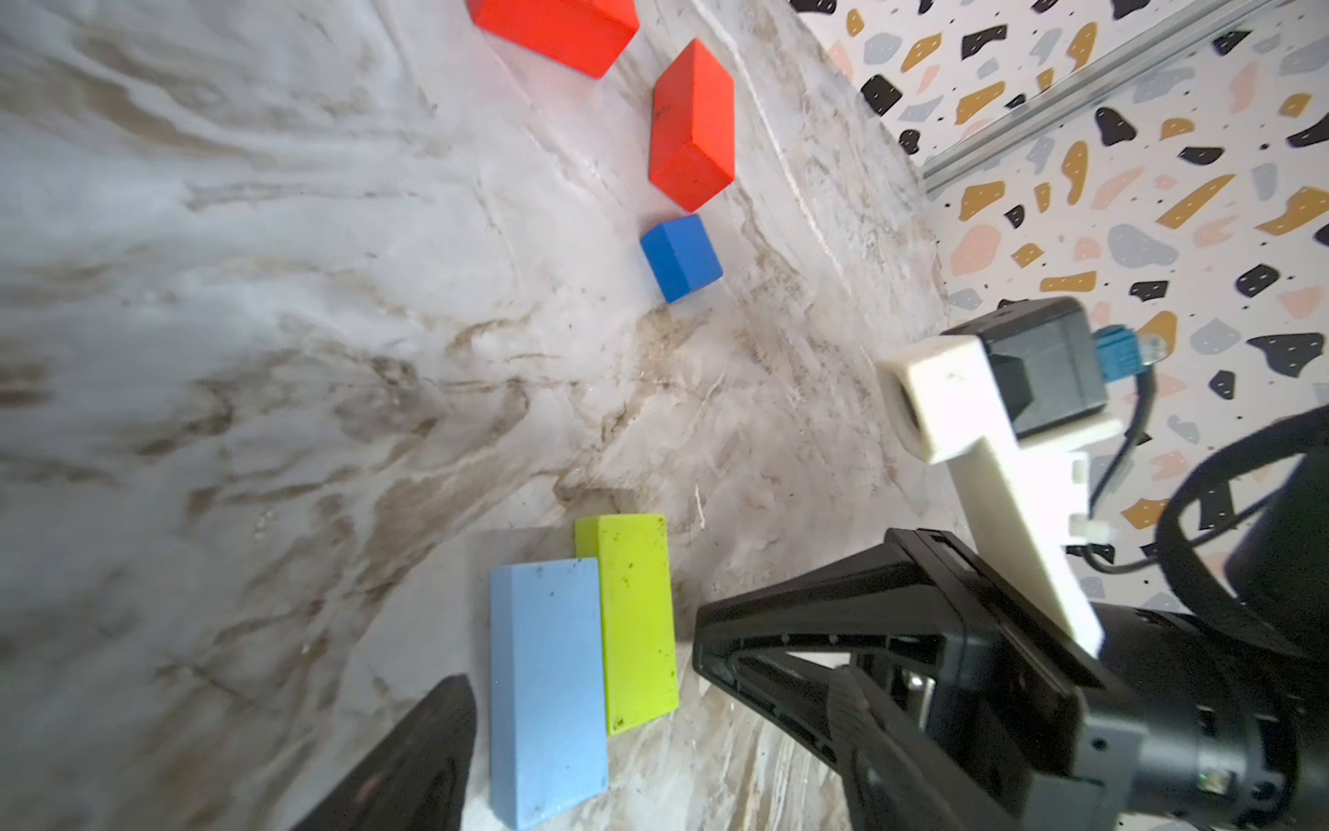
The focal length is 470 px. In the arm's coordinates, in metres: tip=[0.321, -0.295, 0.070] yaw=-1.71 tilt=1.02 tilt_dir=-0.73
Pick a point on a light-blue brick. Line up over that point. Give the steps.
Light-blue brick: at (547, 684)
Going straight down, the gripper lands at: (539, 682)
Error right in the image ≈ 0.002 m
Error up in the image ≈ -0.001 m
Image right, in the arm's axes = (cos(yaw), sin(yaw)) = (cos(-1.71), sin(-1.71)) = (-0.139, -0.990)
Image up, in the arm's axes = (-sin(yaw), cos(yaw)) = (0.990, -0.139)
Move = error right × image right + error up × image up = 0.002 × (-0.139, -0.990) + (-0.001) × (0.990, -0.139) = (-0.001, -0.002) m
Target = tip + move = (0.321, -0.295) + (-0.001, -0.002) = (0.320, -0.297) m
Distance to move = √((-0.001)² + (-0.002)²) = 0.002 m
Lined up before the move (within 0.02 m)? 0.002 < 0.02, so yes
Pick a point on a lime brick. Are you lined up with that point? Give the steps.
Lime brick: at (637, 618)
Going straight down, the gripper lands at: (539, 682)
Error right in the image ≈ 0.033 m
Error up in the image ≈ 0.015 m
Image right, in the arm's axes = (cos(yaw), sin(yaw)) = (cos(-1.71), sin(-1.71)) = (-0.139, -0.990)
Image up, in the arm's axes = (-sin(yaw), cos(yaw)) = (0.990, -0.139)
Move = error right × image right + error up × image up = 0.033 × (-0.139, -0.990) + 0.015 × (0.990, -0.139) = (0.010, -0.035) m
Target = tip + move = (0.321, -0.295) + (0.010, -0.035) = (0.331, -0.330) m
Distance to move = √(0.010² + (-0.035)²) = 0.036 m
Lined up (within 0.02 m)? 0.036 ≥ 0.02, so no
